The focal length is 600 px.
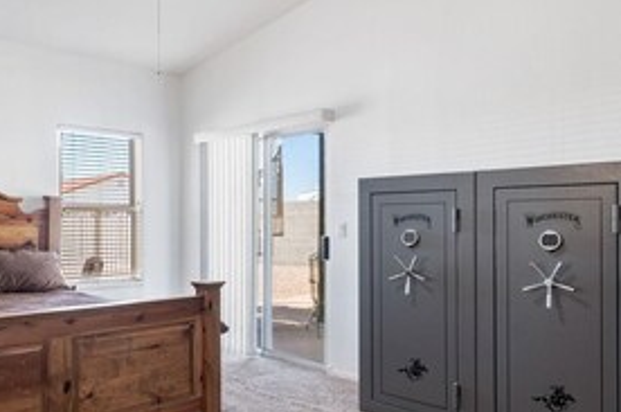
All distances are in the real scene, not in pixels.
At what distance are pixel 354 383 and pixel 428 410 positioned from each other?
95 cm

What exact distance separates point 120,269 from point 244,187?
4.72ft

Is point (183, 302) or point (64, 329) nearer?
point (64, 329)

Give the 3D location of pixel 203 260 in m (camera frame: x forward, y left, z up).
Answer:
(5.55, 1.03, -0.51)

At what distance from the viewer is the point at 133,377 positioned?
2.93 metres

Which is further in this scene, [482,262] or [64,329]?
[482,262]

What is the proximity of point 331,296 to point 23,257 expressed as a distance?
7.50ft

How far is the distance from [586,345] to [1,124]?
4256mm

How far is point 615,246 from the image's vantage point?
286 centimetres

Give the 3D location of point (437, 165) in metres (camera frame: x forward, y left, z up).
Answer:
(4.02, -0.79, 0.25)

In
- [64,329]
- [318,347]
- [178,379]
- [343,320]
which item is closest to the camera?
[64,329]

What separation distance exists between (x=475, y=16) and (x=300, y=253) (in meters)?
2.83

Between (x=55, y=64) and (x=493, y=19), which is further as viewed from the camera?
(x=55, y=64)

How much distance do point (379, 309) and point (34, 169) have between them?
9.93 feet

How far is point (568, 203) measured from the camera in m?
3.01

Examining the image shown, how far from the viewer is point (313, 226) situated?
5.63m

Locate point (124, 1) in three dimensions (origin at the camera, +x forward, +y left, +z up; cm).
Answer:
(430, 137, 148)

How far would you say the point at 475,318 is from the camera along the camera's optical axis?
329cm

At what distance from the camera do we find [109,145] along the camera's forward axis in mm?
5415

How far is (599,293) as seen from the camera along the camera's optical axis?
2902mm

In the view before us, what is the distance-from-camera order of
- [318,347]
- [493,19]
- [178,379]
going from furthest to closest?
[318,347], [493,19], [178,379]

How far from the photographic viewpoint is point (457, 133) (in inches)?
155

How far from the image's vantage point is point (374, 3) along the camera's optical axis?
4.38m
